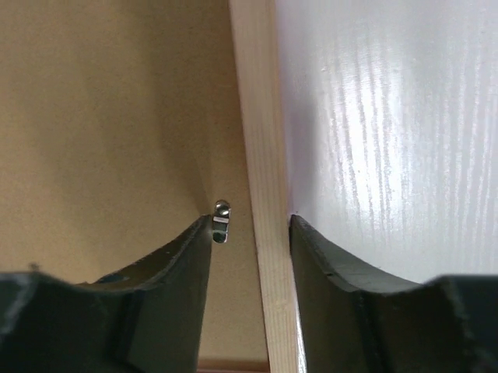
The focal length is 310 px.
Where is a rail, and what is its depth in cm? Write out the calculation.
Pixel: (261, 139)
Edge pixels: (249, 187), (287, 183)
Size in pixels = sqrt((287 - 249)**2 + (187 - 183)**2) = 38 px
Real size ~ 1.7 cm
Depth = focal length * real size / size in pixels = 310 * 1.7 / 38 = 13.9 cm
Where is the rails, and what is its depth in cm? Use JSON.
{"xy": [221, 211], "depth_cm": 15.7}
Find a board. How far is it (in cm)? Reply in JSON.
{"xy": [109, 116], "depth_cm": 14.6}
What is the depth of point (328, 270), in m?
0.081
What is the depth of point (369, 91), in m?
0.133
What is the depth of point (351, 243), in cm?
16.1
